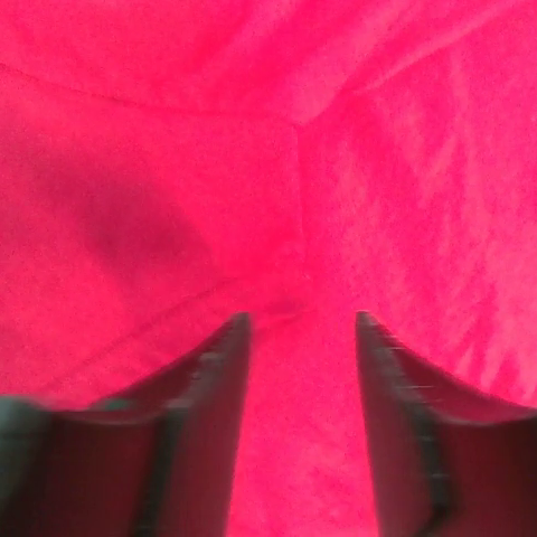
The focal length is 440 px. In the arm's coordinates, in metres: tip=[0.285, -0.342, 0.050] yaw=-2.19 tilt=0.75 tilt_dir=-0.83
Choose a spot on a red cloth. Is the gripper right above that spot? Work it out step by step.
Red cloth: pixel (166, 167)
Where the gripper would land: (286, 302)
Offset right in the picture ≈ -0.045 m
Offset up in the picture ≈ 0.055 m
Picture right, in the arm's axes = (cos(yaw), sin(yaw)) = (cos(-2.19), sin(-2.19)) = (-0.580, -0.814)
Picture up, in the arm's axes = (-sin(yaw), cos(yaw)) = (0.814, -0.580)
Move = offset right × picture right + offset up × picture up = -0.045 × (-0.580, -0.814) + 0.055 × (0.814, -0.580) = (0.071, 0.005) m
New position = tip + move = (0.285, -0.342) + (0.071, 0.005) = (0.356, -0.337) m
Distance to move = √(0.071² + 0.005²) = 0.071 m
Lined up (within 0.02 m)? 0.071 ≥ 0.02, so no
